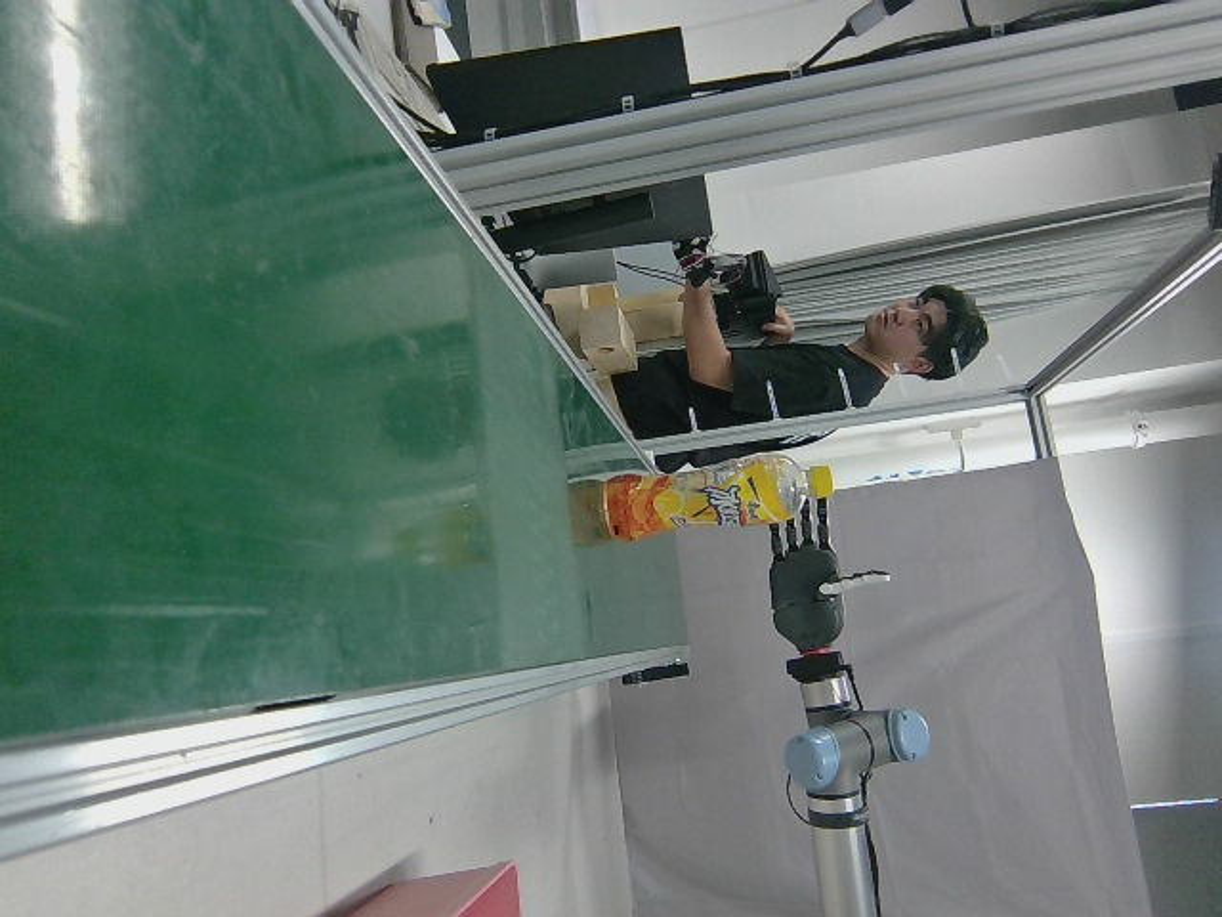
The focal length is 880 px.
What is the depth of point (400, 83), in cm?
119.2
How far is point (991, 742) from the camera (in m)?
1.60
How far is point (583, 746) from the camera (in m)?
1.47
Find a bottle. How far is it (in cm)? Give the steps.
Pixel: (684, 501)
Edges: (712, 467), (719, 524)
Apparent size = √((719 − 712)² + (524 − 467)²) = 57 px
True size ≈ 6.0 cm
Depth = focal length × true size / apparent size = 880 × 6.0 / 57 = 92.6 cm
